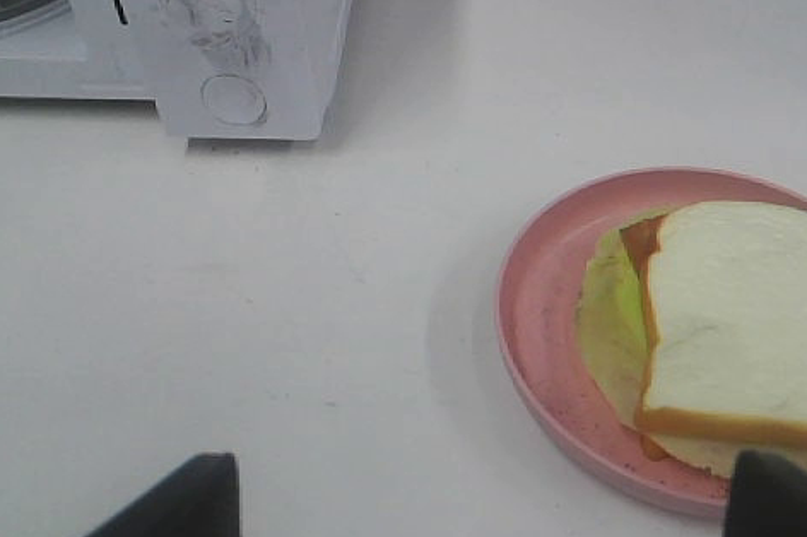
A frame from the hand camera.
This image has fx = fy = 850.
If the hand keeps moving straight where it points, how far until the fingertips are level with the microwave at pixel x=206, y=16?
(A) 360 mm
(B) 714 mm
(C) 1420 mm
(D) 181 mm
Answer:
(A)
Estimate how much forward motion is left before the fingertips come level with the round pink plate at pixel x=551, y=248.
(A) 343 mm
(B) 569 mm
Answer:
(A)
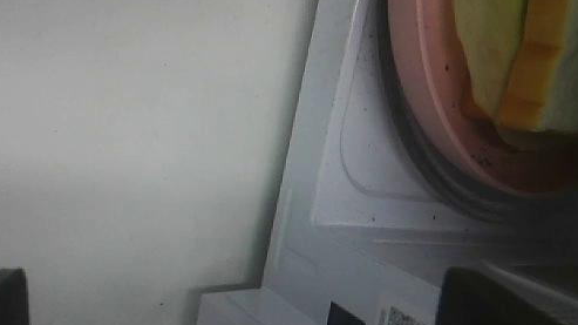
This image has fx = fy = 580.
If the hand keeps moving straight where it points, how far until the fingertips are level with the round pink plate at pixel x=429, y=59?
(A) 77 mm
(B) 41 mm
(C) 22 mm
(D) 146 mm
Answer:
(D)
